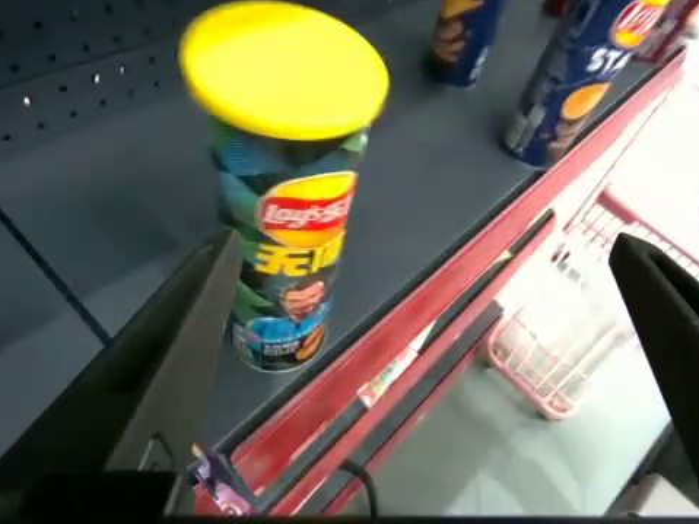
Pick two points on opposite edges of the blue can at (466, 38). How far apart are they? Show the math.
True size ≈ 5.9 cm
Edges: (435, 29), (489, 45)
Apparent size = √((489 - 435)² + (45 - 29)²) = 56 px
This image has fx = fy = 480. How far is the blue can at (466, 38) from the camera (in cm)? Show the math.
Depth = focal length × true size / apparent size = 480 × 5.9 / 56 = 50.6 cm
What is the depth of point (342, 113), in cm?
17.2
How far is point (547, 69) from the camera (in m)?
0.43
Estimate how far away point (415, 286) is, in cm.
38.8
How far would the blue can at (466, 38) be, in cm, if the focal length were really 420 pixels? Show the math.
Depth = focal length × true size / apparent size = 420 × 5.9 / 56 = 44.2 cm
